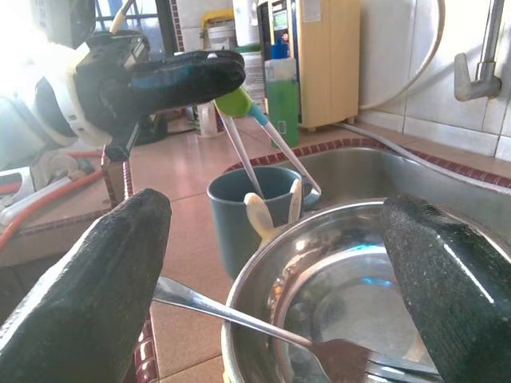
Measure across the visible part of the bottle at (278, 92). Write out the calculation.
True size ≈ 5.8 cm
Edges: (267, 94), (297, 91)
Apparent size = √((297 − 267)² + (94 − 91)²) = 30 px
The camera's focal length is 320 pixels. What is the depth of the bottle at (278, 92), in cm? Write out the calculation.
Distance = focal length × true size ÷ apparent size = 320 × 5.8 ÷ 30 = 61.9 cm
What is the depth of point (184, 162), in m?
0.655
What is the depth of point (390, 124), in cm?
70.6
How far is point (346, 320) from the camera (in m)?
0.178
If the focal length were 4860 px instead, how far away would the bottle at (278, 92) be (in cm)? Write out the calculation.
Distance = focal length × true size ÷ apparent size = 4860 × 5.8 ÷ 30 = 939.6 cm
